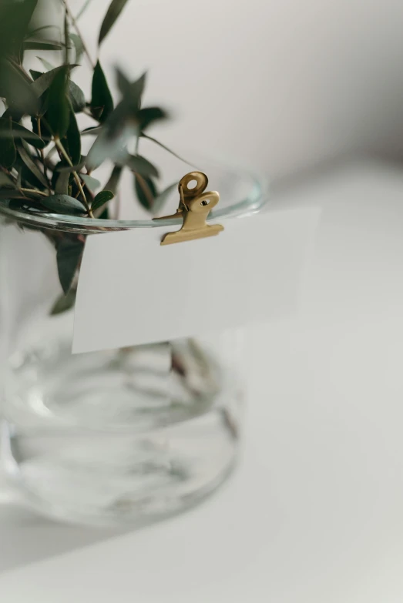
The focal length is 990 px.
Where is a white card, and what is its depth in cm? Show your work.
Position in the image: (190, 279)
Opposite edges: (77, 309), (306, 249)
Apparent span = sqrt((306 - 77)**2 + (309 - 249)**2) = 237 px
True span ~ 9.2 cm
Distance from the camera = focal length * true span / apparent span = 990 * 9.2 / 237 = 38.4 cm
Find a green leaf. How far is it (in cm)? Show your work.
Position in the image: (58, 104)
Opposite edges: (58, 135), (63, 65)
Apparent span = sqrt((63 - 58)**2 + (135 - 65)**2) = 70 px
True span ~ 2.6 cm
Distance from the camera = focal length * true span / apparent span = 990 * 2.6 / 70 = 36.8 cm
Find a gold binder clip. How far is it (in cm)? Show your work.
Position in the image: (193, 210)
Opposite edges: (186, 240), (202, 172)
Apparent span = sqrt((202 - 186)**2 + (240 - 172)**2) = 70 px
True span ~ 2.6 cm
Distance from the camera = focal length * true span / apparent span = 990 * 2.6 / 70 = 36.8 cm
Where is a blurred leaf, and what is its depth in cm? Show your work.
Position in the image: (118, 128)
Opposite edges: (94, 169), (145, 75)
Apparent span = sqrt((145 - 94)**2 + (169 - 75)**2) = 107 px
True span ~ 4.2 cm
Distance from the camera = focal length * true span / apparent span = 990 * 4.2 / 107 = 38.9 cm
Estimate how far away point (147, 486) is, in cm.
41.9
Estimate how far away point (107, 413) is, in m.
0.426
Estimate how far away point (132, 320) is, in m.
0.384
